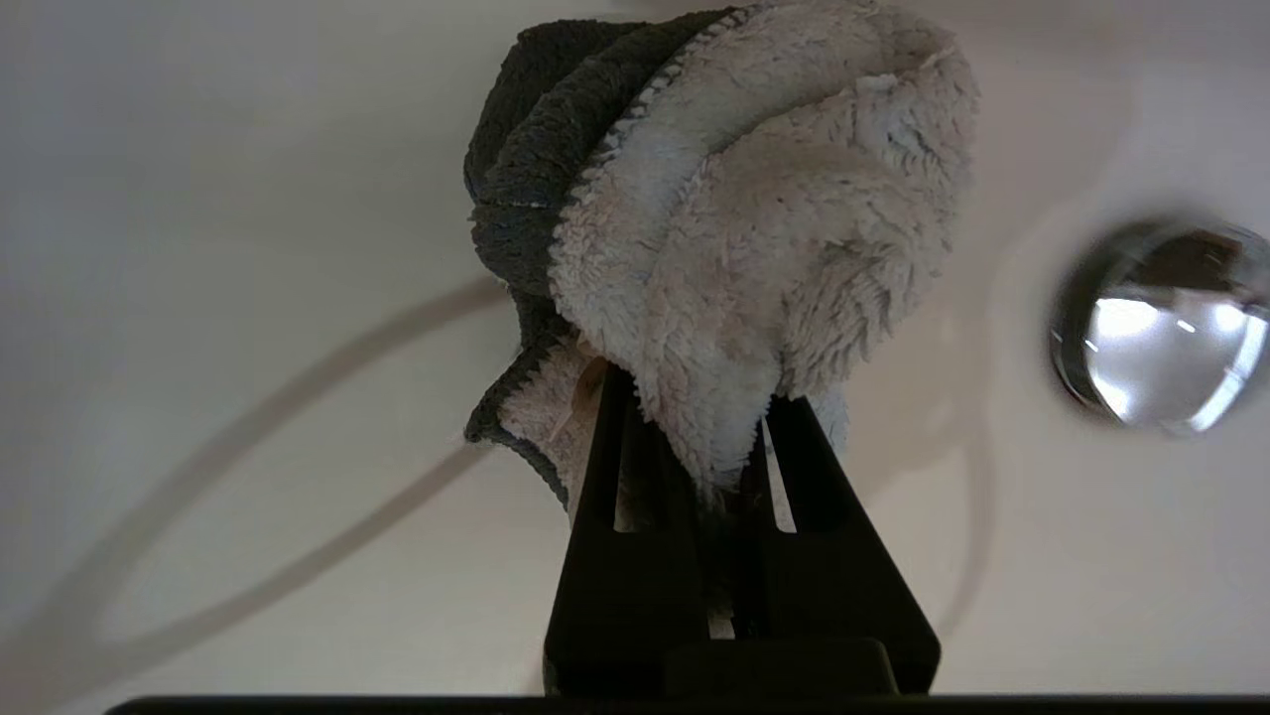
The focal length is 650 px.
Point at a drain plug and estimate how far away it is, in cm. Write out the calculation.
Pixel: (1160, 329)
Opposite edges: (1157, 214), (1157, 430)
Size in pixels = 430 - 214 = 216 px
True size: about 7.4 cm
Depth = focal length * true size / size in pixels = 650 * 7.4 / 216 = 22.3 cm
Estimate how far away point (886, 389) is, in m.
0.21
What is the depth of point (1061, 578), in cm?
23.4
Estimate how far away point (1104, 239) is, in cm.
20.5
